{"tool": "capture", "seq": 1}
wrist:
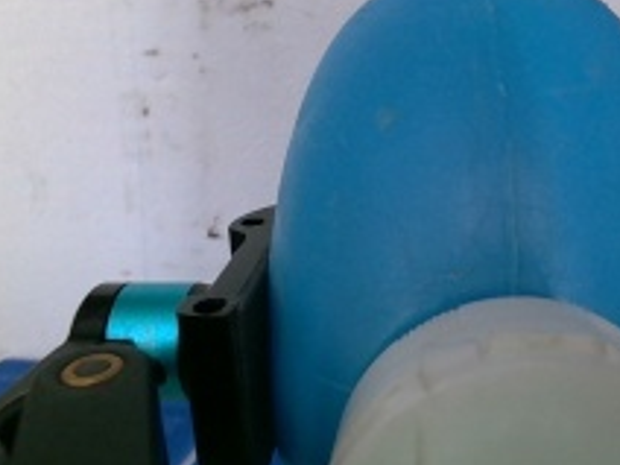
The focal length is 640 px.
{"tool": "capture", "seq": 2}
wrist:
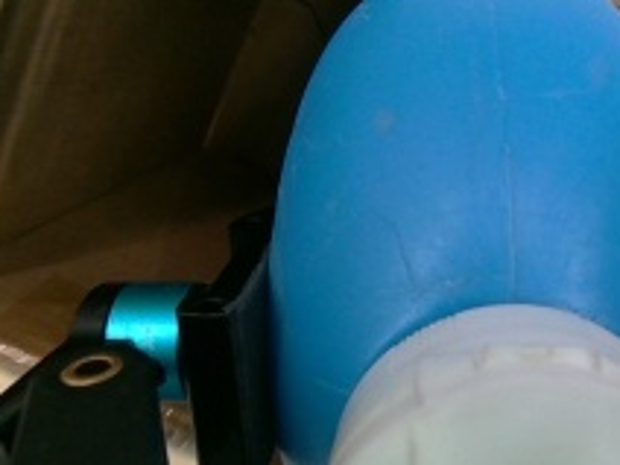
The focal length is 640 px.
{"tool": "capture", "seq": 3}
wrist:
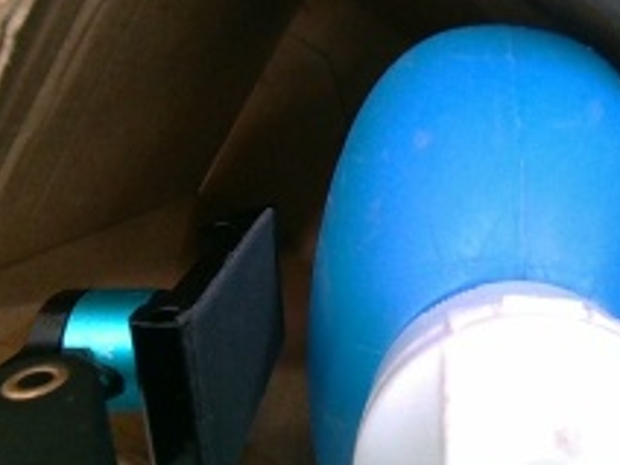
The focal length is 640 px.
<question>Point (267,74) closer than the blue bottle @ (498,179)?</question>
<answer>No</answer>
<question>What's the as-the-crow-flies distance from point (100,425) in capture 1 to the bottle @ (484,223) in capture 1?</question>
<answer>From point (100,425) in capture 1 to the bottle @ (484,223) in capture 1 it is 4.8 centimetres.</answer>
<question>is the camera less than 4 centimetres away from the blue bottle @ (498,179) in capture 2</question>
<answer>No</answer>
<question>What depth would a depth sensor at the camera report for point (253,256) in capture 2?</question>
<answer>From where the picture was taken, point (253,256) in capture 2 is about 9.9 centimetres away.</answer>
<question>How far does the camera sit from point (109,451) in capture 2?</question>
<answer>The range from the camera to point (109,451) in capture 2 is 6.5 centimetres.</answer>
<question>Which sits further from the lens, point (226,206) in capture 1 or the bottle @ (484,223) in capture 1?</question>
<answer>Between the bottle @ (484,223) in capture 1 and point (226,206) in capture 1, the one lying at greater depth is point (226,206) in capture 1.</answer>
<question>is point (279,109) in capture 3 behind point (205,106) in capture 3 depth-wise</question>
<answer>Yes</answer>
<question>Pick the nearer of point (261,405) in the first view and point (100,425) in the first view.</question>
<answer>Depth-wise, of point (261,405) in the first view and point (100,425) in the first view, the nearer is point (100,425) in the first view.</answer>
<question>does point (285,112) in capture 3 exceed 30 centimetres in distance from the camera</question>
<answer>No</answer>
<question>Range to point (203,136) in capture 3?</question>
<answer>The estimated depth of point (203,136) in capture 3 from the camera is 21.4 centimetres.</answer>
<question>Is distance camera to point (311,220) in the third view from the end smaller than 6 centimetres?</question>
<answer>No</answer>
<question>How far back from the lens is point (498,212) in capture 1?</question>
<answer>The distance from the camera to point (498,212) in capture 1 comes out to 7.7 centimetres.</answer>
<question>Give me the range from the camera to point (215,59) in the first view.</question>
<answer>The depth of point (215,59) in the first view is 35.4 centimetres.</answer>
